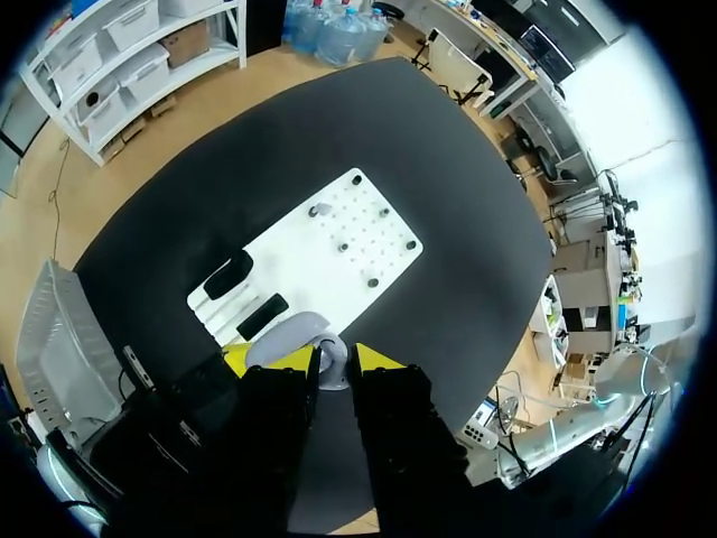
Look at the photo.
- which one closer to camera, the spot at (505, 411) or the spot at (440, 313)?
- the spot at (440, 313)
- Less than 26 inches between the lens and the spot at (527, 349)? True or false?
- false
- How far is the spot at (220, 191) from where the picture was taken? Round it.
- 11 inches
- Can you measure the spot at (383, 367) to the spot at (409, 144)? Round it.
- 15 inches
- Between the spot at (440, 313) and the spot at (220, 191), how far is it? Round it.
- 15 inches
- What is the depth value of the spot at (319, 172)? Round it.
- 13 inches
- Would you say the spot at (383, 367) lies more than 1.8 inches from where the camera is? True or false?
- true
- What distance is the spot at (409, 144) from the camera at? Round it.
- 15 inches
